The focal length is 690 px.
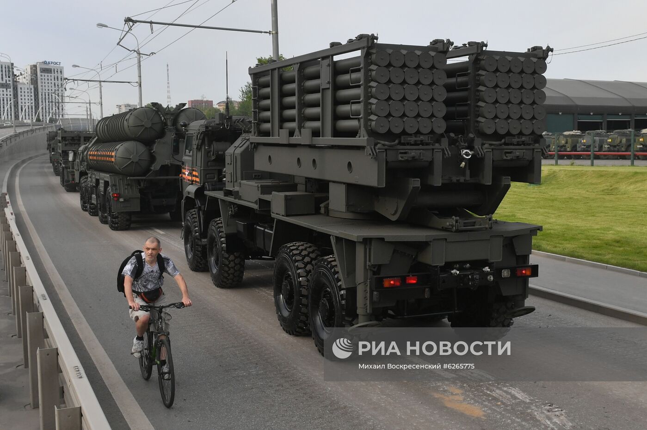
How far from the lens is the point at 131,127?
19.2m

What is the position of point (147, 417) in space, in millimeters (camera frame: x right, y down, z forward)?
(-1631, 1882, 6400)

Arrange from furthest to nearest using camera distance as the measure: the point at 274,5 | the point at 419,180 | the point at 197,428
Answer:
the point at 274,5
the point at 419,180
the point at 197,428

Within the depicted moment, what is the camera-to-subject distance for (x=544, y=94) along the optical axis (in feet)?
26.1

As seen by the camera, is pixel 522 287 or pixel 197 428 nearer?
pixel 197 428

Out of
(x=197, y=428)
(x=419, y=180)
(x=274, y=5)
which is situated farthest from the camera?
(x=274, y=5)

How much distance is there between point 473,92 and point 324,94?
5.71 feet

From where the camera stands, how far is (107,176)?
20.3 m

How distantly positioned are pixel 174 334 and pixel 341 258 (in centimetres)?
288

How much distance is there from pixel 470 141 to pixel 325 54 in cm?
199

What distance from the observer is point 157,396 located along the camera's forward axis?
273 inches

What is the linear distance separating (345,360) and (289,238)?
2.26m

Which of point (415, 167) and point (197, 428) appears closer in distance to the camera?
point (197, 428)

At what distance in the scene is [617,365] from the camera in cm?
764

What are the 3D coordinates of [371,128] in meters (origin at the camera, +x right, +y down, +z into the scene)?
(0.50, -0.91, 7.24)

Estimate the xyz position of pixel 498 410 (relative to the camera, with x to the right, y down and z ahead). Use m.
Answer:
(1.61, 1.80, 6.36)

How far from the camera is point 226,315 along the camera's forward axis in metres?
10.1

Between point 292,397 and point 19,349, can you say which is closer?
point 292,397

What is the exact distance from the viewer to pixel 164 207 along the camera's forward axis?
20.2 m

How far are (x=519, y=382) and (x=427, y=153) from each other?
256 cm

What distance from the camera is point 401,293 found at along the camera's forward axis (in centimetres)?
736

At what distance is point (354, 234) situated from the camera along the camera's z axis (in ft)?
23.8

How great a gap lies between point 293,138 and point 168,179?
450 inches
